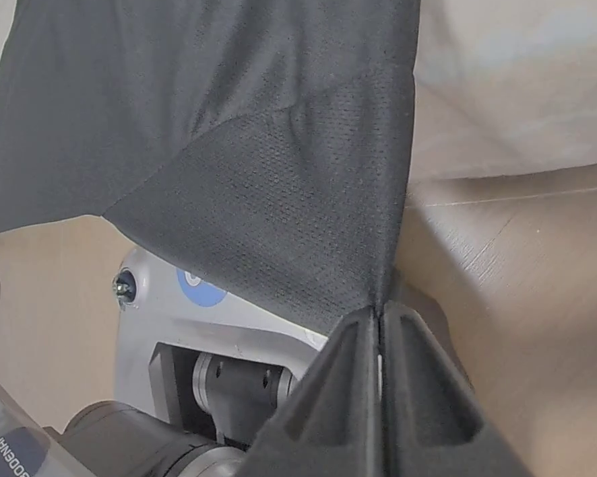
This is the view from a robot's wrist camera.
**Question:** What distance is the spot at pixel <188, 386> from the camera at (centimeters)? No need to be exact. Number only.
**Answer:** 53

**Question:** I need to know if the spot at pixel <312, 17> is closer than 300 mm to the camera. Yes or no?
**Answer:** yes

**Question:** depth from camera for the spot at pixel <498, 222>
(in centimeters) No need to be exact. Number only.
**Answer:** 46

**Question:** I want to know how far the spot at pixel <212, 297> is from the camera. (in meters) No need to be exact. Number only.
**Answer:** 0.40

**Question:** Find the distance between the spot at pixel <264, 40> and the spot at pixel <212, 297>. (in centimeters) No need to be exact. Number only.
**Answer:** 30

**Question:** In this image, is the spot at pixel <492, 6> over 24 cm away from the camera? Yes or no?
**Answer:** no

